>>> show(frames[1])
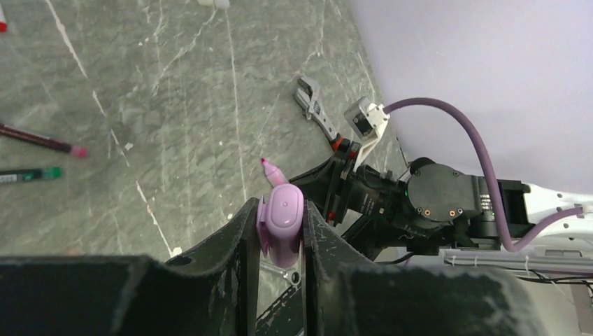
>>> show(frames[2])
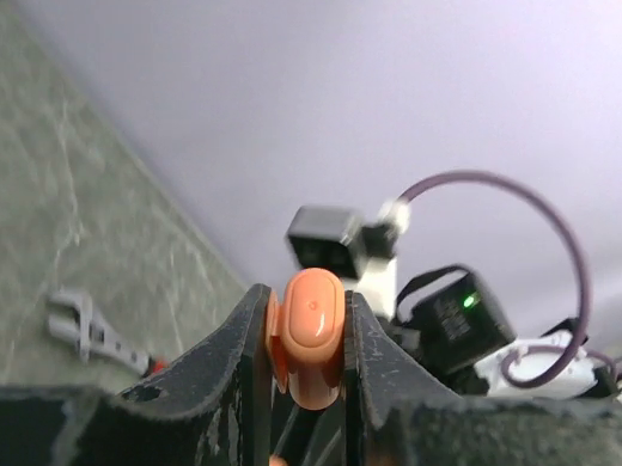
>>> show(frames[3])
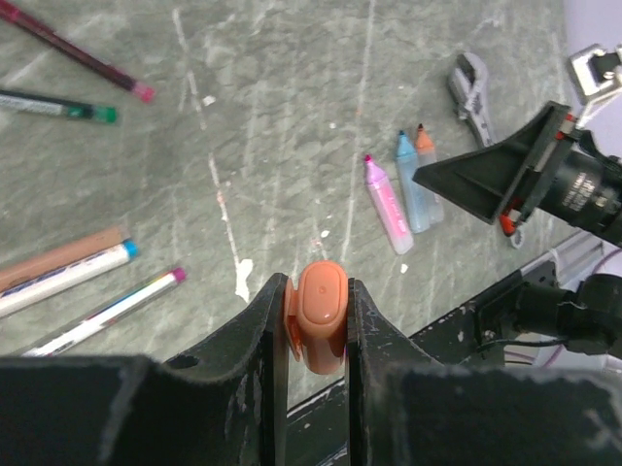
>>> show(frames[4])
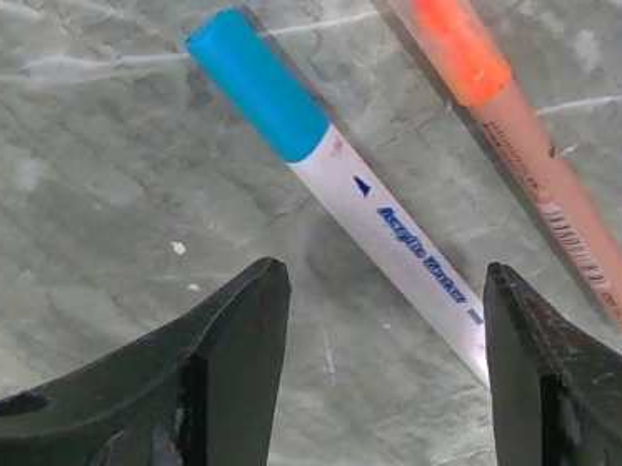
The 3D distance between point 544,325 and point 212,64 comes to 3.0 in.
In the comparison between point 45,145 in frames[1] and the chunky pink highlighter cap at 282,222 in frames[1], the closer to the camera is the chunky pink highlighter cap at 282,222 in frames[1].
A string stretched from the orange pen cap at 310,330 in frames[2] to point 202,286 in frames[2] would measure 25.2 in.
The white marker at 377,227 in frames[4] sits 6.1 in from the camera.
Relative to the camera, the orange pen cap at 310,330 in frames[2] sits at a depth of 4.3 in.
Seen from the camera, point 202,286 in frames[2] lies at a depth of 28.7 in.
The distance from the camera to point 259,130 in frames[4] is 5.5 in.
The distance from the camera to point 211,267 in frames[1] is 2.8 in.
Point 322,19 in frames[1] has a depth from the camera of 24.1 in.
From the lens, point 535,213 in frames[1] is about 13.1 in away.
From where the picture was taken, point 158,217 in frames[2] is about 29.1 in away.
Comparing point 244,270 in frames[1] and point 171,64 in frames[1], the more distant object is point 171,64 in frames[1].
